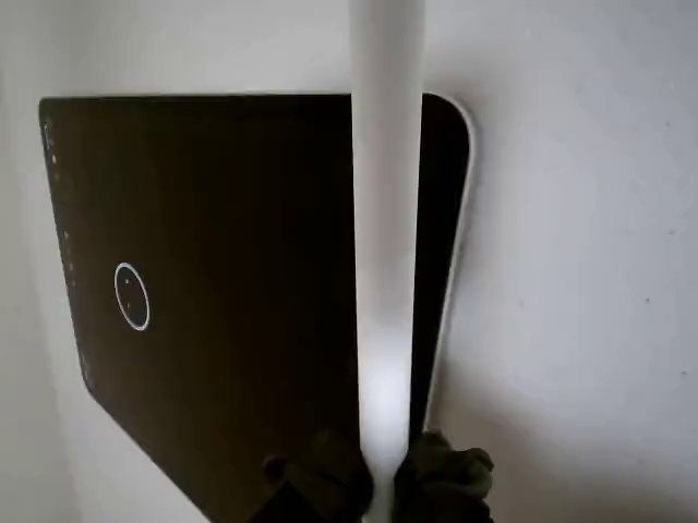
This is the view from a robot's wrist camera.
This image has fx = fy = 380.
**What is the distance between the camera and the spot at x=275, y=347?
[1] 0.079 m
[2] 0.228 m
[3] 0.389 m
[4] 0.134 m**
4

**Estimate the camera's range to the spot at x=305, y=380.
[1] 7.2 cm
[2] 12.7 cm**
2

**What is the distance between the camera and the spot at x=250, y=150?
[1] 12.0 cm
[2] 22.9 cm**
1

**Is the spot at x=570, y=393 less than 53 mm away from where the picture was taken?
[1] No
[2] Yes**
1

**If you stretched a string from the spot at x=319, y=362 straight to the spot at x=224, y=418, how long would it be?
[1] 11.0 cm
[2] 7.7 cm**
2

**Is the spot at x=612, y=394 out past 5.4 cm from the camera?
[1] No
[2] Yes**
2

